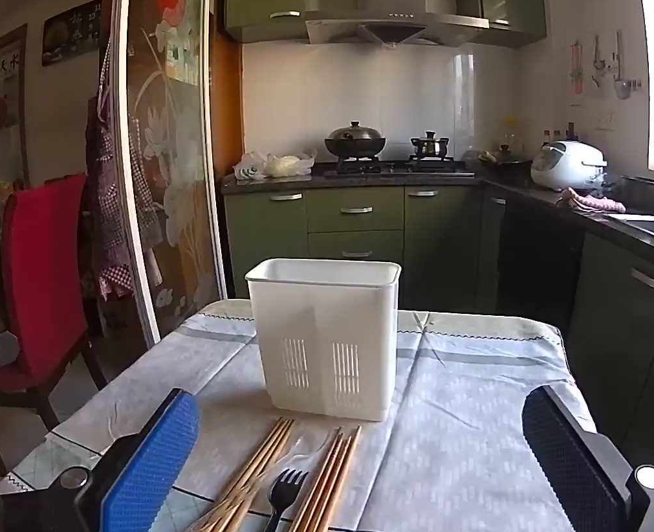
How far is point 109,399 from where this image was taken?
44.4 cm

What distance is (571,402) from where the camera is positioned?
0.372 meters

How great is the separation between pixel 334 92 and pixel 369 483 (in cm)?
226.4

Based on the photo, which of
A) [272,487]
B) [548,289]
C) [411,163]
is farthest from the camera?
[411,163]

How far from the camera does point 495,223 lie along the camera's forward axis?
5.622ft

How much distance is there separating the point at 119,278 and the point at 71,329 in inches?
11.22

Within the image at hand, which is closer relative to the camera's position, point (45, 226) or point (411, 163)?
point (45, 226)

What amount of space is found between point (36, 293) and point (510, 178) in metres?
1.954

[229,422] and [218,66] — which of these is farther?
[218,66]

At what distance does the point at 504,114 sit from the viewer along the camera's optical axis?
223.4cm

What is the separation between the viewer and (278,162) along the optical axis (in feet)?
6.661

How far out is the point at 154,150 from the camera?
117.4 cm

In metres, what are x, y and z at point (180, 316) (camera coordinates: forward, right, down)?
(1.361, -0.530, 0.175)

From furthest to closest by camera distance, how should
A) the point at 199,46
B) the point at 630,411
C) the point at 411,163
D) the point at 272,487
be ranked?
the point at 411,163 → the point at 199,46 → the point at 630,411 → the point at 272,487

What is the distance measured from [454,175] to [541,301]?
0.840m

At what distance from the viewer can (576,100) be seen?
5.461 feet

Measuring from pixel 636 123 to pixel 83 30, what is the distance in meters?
3.292

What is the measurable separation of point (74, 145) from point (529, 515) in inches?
121.24

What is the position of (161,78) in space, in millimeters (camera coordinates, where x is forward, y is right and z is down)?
(1174, -573, -641)

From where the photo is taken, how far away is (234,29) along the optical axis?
181.1cm

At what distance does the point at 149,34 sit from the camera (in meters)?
1.031

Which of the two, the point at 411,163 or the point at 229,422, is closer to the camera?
the point at 229,422

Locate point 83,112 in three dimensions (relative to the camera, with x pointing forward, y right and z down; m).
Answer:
(2.276, -1.728, -1.090)
